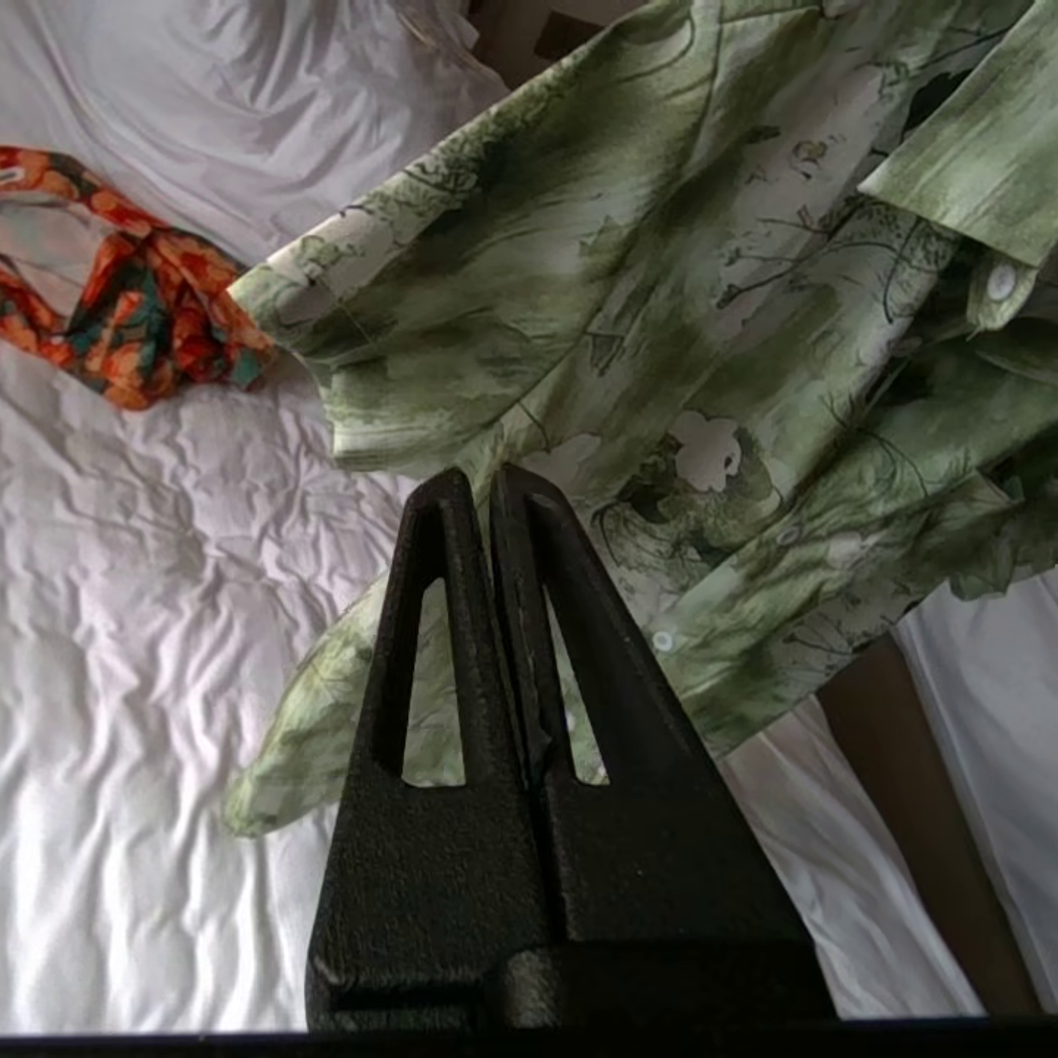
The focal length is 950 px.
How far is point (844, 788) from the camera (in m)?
1.009
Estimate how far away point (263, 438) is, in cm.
108.3
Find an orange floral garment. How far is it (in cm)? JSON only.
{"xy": [144, 332], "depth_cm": 101.8}
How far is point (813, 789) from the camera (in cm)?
99.0
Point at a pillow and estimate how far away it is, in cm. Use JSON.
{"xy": [243, 108], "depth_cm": 105.7}
